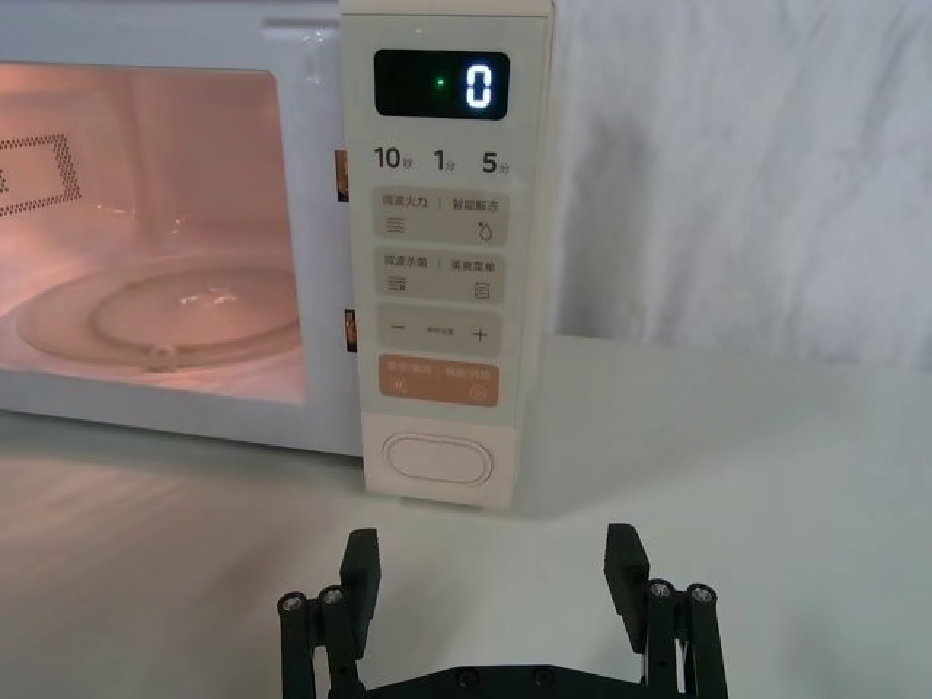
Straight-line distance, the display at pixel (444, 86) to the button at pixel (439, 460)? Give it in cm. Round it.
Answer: Looks like 18 cm.
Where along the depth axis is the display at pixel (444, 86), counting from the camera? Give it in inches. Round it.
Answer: The display at pixel (444, 86) sits about 9 in away.
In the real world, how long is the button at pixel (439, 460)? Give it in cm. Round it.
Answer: That's around 6 cm.
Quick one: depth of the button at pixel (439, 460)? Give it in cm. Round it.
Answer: Roughly 30 cm.
